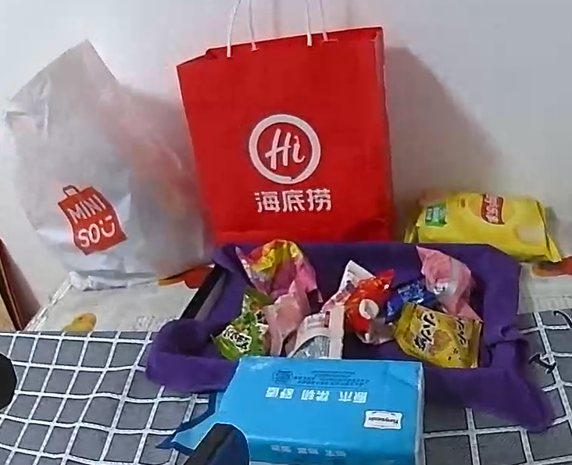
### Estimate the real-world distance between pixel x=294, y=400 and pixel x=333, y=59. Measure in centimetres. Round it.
33 centimetres

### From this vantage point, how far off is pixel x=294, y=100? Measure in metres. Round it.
0.51 metres

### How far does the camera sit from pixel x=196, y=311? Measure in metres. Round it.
0.53 metres

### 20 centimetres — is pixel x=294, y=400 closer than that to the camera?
Nope

